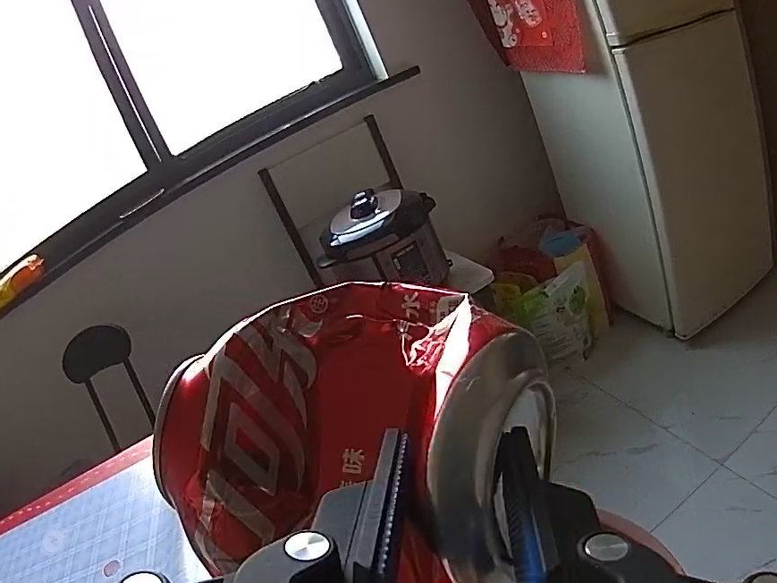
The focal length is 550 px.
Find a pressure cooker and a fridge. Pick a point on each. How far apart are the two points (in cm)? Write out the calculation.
Pressure cooker: at (380, 237), depth ≈ 122.6 cm
Fridge: at (654, 136), depth ≈ 120.2 cm
Offset in the image plane ≈ 68.5 cm
Depth offset = 122.6 - 120.2 = 2.4 cm
Straight-line distance = sqrt(offset in the image plane^2 + depth offset^2) = sqrt(68.5^2 + 2.4^2) = 68.5 cm
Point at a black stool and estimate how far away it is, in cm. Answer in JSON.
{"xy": [102, 346], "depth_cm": 117.6}
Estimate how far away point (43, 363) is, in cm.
125.8
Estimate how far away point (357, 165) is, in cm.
154.6
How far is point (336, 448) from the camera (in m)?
0.13
